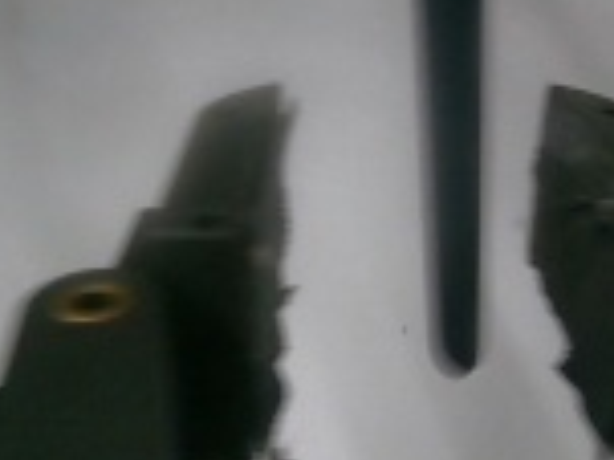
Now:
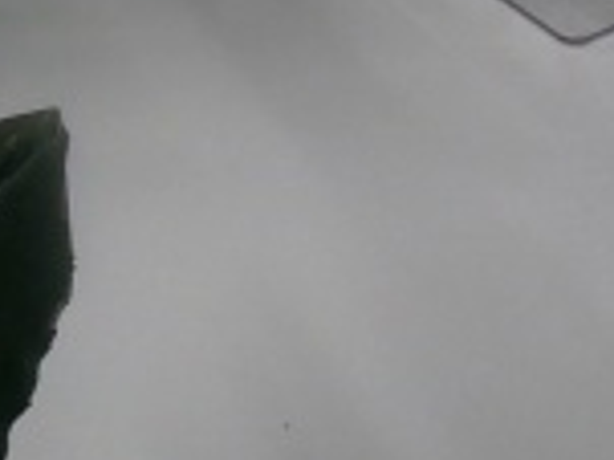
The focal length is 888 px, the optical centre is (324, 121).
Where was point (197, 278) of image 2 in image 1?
[312, 151]
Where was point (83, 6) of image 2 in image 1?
out of view
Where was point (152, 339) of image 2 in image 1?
hidden
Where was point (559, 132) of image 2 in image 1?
out of view
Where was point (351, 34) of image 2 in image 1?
out of view
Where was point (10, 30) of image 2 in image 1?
out of view
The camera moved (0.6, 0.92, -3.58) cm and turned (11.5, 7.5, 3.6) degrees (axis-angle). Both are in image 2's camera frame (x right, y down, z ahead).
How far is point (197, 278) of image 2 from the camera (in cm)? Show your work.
Match in image 1: (312, 151)
Lens distortion: small
Corrected for the turn = (312, 151) rotated by (-11.5, -7.5, -3.6) degrees = (200, 339)
Disparity in y = 339 − 278 = 61 px
Pixels from centre = 339 − 121 = 218 px
Depth = (focal length × move down − pixels from centre × move ahead) / disparity = (888 × 0.92 − 218 × (-3.58)) / 61 = (816.96 − (-780.44)) / 61 = 1597.4 / 61 = 26.2 cm
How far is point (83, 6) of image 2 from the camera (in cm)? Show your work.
Match in image 1: out of view, so can't triangulate
Depth by eye ≈ 38.1 cm
